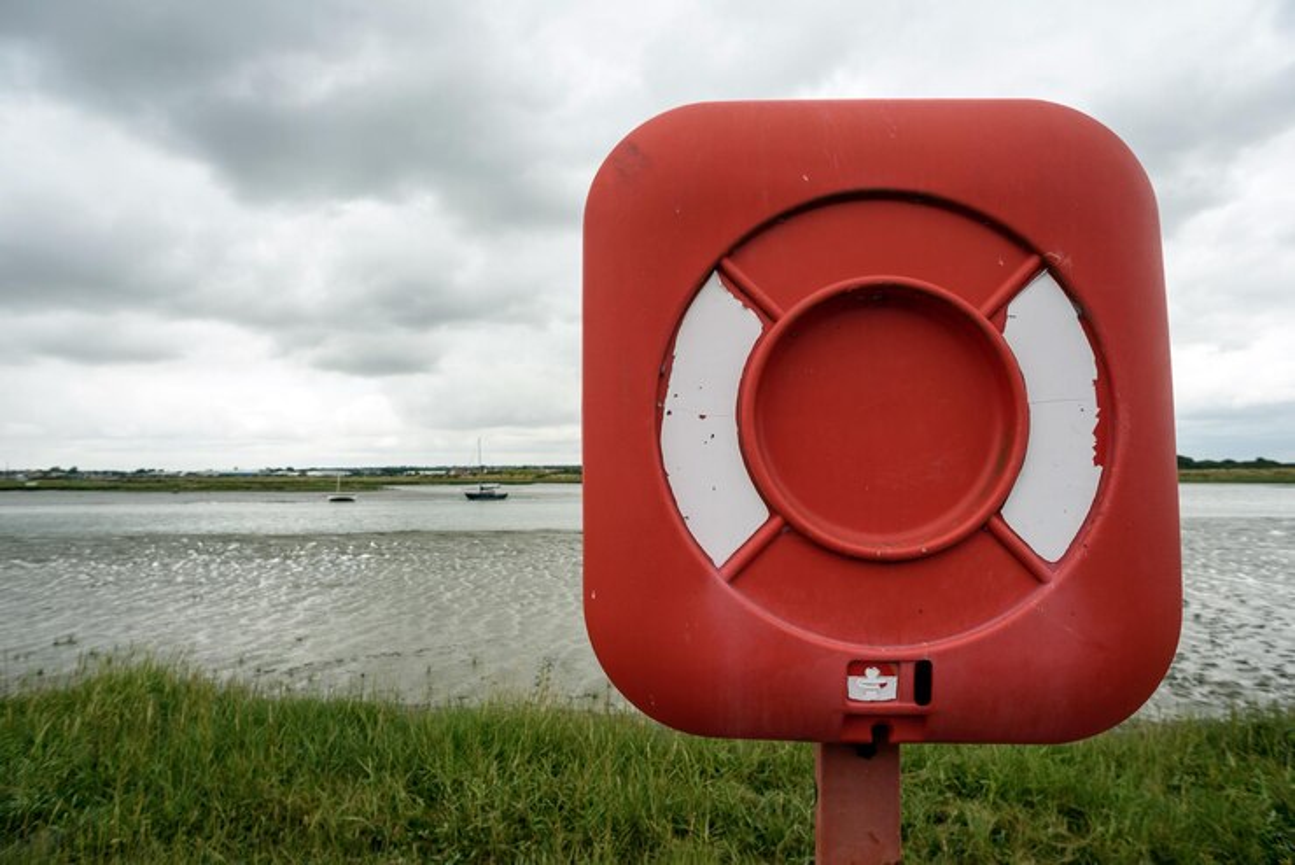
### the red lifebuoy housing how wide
0.82 m.

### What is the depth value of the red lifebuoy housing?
1.33 m.

